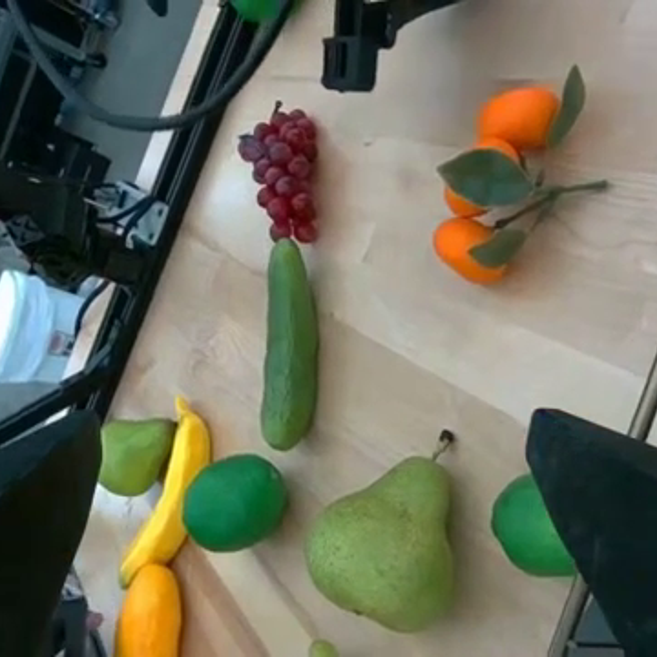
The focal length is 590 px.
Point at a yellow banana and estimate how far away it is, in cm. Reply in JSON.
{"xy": [157, 541], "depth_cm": 51.3}
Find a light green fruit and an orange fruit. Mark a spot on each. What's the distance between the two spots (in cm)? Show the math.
Light green fruit: at (376, 539), depth ≈ 29.5 cm
Orange fruit: at (519, 112), depth ≈ 31.5 cm
Difference in the image plane ≈ 23.7 cm
Depth difference = 31.5 - 29.5 = 2.0 cm
Straight-line distance = sqrt(difference in the image plane^2 + depth difference^2) = sqrt(23.7^2 + 2.0^2) = 23.8 cm
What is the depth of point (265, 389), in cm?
43.8
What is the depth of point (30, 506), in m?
0.080
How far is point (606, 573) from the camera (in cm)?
8.5
